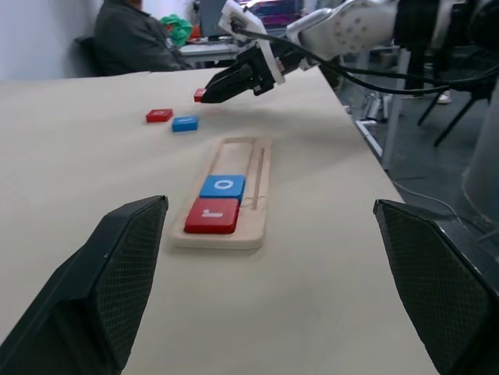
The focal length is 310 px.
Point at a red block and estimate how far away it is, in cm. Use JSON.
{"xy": [212, 216], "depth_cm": 19.2}
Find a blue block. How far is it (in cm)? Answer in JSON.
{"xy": [229, 185], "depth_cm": 22.1}
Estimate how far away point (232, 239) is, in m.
0.180
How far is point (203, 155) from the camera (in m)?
0.302
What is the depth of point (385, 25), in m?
0.313
